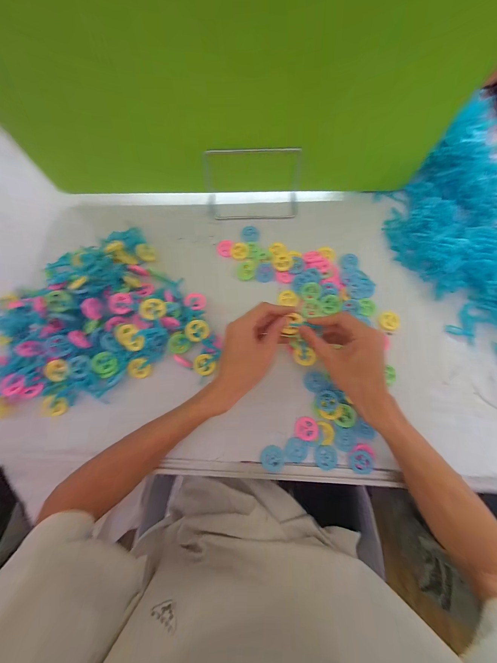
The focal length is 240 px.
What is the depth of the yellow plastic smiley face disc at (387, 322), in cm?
36.6
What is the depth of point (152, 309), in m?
0.311
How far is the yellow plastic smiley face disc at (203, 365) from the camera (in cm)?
34.7
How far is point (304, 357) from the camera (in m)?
0.327
